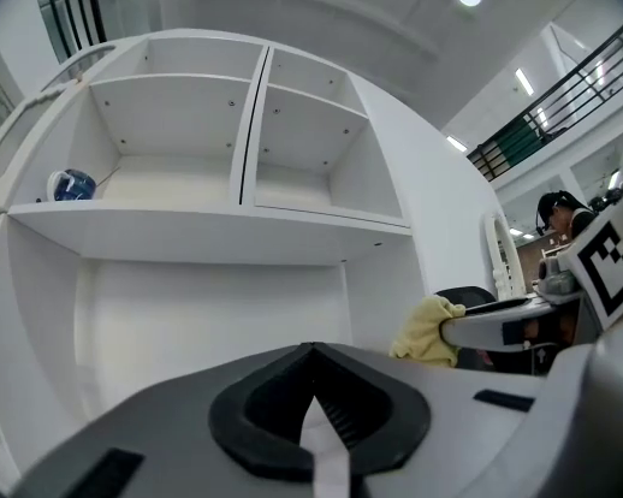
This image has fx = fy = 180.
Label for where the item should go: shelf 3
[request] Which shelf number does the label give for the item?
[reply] The label says the item should go on shelf 3.
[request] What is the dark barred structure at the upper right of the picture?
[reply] It is a railing along an upper level.
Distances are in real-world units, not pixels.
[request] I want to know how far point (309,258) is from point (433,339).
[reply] 30 cm
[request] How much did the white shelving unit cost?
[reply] Can't tell from the photo.
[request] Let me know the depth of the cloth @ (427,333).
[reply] 15 cm
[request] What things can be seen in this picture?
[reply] White shelves, a blue and white item, a yellow cloth, a person, a railing, ceiling lights and a black-and-white marker.
